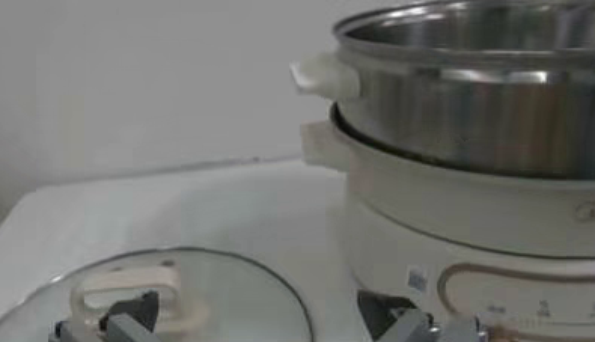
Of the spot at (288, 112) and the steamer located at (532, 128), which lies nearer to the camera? Pretty sure it's the steamer located at (532, 128).
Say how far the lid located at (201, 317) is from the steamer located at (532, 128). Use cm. Straight line: 27 centimeters.
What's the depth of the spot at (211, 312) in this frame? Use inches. 17 inches or so.
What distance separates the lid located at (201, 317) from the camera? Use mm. The camera is 389 millimeters from the lid located at (201, 317).
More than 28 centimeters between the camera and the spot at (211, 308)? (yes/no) yes
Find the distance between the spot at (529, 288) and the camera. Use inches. Looks like 13 inches.
